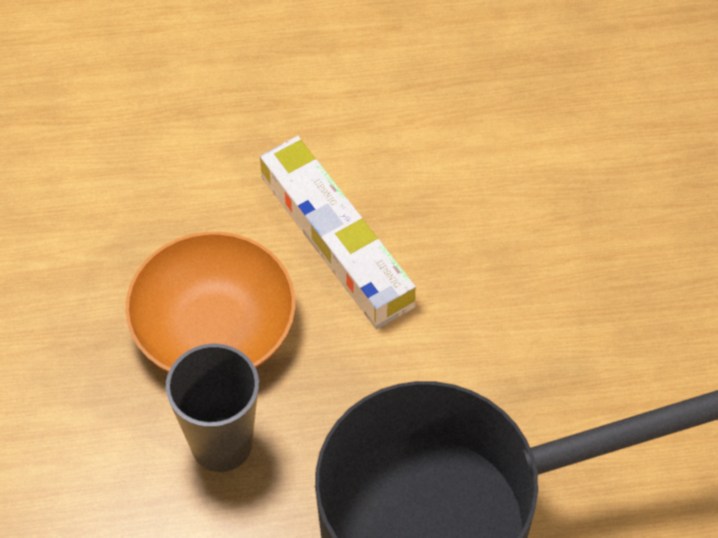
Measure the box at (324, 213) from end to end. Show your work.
Actual size: about 19.0 cm
Edge pixels: (275, 149), (401, 314)
Size in pixels = sqrt((401 - 275)^2 + (314 - 149)^2) = 208 px
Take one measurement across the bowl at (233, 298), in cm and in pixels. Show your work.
Actual size: about 14.2 cm
Edge pixels: (126, 304), (294, 296)
Size in pixels = sqrt((294 - 126)^2 + (304 - 296)^2) = 168 px
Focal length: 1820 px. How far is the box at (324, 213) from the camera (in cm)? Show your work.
Depth = focal length * actual size / size in pixels = 1820 * 19.0 / 208 = 166.2 cm
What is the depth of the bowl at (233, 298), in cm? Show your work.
Depth = focal length * actual size / size in pixels = 1820 * 14.2 / 168 = 153.8 cm
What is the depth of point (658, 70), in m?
1.698
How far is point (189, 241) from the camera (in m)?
1.561
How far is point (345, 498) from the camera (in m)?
1.471
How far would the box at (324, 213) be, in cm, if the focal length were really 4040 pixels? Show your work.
Depth = focal length * actual size / size in pixels = 4040 * 19.0 / 208 = 369.0 cm
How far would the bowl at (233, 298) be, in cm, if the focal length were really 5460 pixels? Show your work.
Depth = focal length * actual size / size in pixels = 5460 * 14.2 / 168 = 461.5 cm
